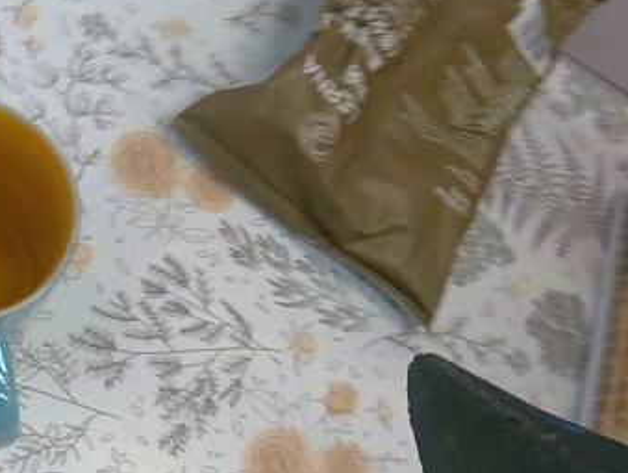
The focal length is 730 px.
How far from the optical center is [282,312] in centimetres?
41.9

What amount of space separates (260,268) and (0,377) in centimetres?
19.6

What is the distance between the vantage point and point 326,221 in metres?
0.426

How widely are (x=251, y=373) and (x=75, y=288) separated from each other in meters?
0.107

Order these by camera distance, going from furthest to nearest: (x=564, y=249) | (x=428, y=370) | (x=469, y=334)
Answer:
1. (x=564, y=249)
2. (x=469, y=334)
3. (x=428, y=370)

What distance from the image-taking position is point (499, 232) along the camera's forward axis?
514 mm

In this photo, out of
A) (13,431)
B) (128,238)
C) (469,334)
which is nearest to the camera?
(13,431)

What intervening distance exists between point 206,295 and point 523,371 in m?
0.220

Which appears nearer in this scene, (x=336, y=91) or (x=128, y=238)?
(x=128, y=238)

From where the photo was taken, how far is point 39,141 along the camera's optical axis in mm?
265

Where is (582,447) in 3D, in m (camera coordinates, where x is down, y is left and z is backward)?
(0.027, -0.034, -0.098)

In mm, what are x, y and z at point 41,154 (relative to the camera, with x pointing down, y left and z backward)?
(-32, 105, -271)

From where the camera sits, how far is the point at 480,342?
48.1cm

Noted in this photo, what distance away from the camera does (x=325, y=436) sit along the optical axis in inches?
16.10

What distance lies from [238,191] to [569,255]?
0.825 feet

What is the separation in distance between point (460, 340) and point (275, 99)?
19.4 centimetres

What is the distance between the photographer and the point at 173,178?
40.9 centimetres

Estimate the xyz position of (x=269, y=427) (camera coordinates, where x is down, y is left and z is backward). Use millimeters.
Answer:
(105, 25, -394)

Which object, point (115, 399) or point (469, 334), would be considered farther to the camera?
point (469, 334)

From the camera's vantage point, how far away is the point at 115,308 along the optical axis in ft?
1.219

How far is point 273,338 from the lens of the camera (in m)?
0.411

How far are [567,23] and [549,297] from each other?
184 mm

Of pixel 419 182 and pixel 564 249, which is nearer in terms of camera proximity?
pixel 419 182
